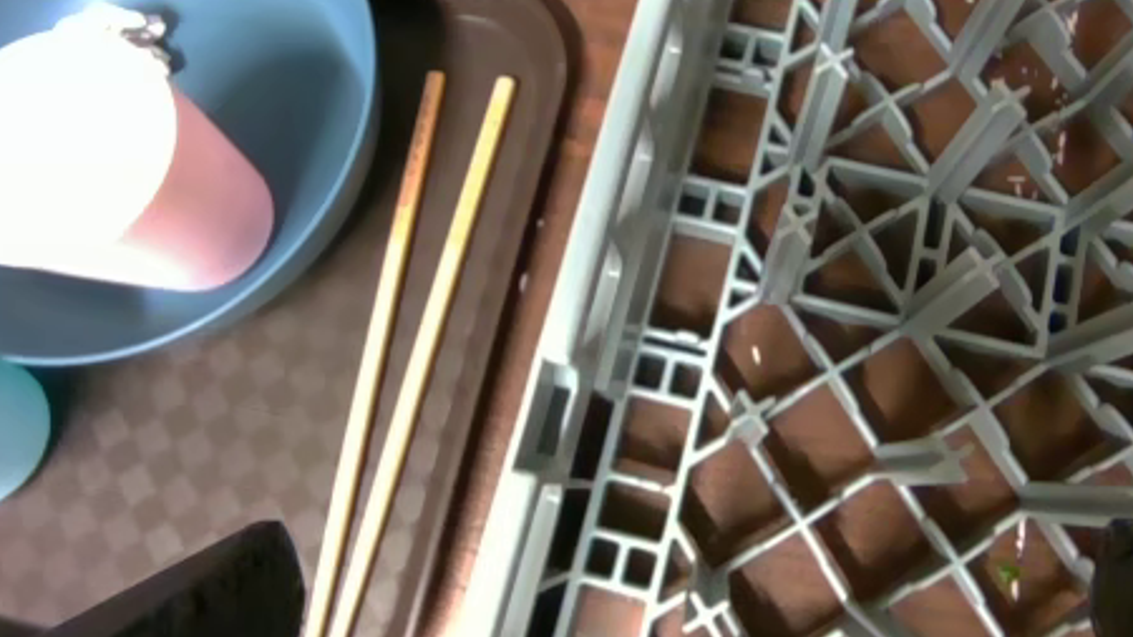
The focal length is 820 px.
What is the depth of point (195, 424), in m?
0.313
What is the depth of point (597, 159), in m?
0.225
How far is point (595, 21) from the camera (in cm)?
34.7
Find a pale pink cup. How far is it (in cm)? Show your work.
Location: (91, 182)
Endpoints: (84, 275), (122, 36)
Span in the image = √((122 - 84)² + (275 - 36)²) = 242 px
Actual span ≈ 7.5 cm
Depth = focal length · actual span / span in the image = 820 · 7.5 / 242 = 25.4 cm
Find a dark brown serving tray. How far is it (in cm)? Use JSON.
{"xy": [197, 444], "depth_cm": 31.1}
